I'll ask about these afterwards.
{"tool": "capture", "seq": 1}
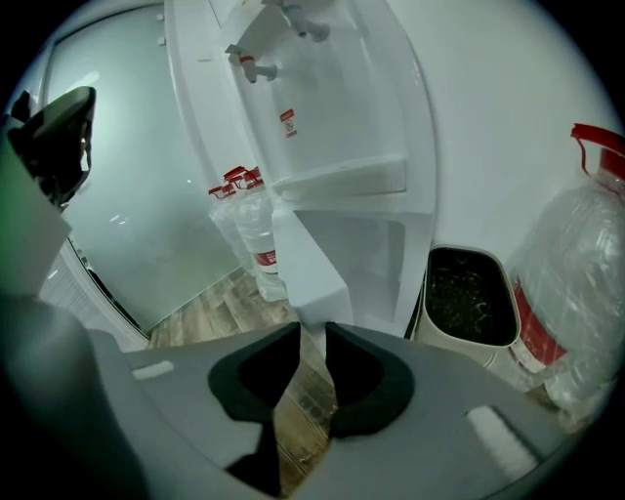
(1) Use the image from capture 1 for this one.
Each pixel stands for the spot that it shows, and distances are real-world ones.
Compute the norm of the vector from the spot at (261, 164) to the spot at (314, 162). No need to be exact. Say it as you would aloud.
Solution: Twelve centimetres
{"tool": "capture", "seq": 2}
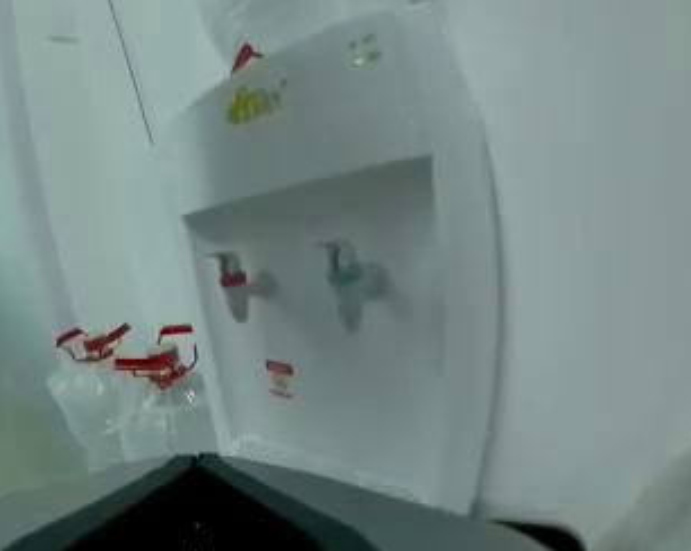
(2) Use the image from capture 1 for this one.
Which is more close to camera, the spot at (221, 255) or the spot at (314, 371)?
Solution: The spot at (314, 371)
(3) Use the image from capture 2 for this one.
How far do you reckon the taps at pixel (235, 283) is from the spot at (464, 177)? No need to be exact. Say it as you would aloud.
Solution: Twenty centimetres
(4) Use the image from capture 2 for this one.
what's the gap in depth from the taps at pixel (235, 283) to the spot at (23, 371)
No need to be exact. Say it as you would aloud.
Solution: Twenty-eight centimetres
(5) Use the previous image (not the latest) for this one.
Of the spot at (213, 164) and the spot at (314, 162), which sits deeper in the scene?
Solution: The spot at (213, 164)
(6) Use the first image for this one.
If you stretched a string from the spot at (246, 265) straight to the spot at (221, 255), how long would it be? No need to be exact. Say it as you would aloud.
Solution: Twenty-three centimetres
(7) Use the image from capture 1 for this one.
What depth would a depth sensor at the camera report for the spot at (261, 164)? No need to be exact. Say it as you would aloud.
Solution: Twenty-six centimetres
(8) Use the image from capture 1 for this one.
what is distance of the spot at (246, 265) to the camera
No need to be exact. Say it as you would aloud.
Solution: Seventy-five centimetres
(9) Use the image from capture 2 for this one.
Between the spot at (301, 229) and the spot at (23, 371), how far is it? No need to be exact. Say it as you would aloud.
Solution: Eighty-six centimetres
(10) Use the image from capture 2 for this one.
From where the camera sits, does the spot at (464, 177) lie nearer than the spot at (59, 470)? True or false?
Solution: True
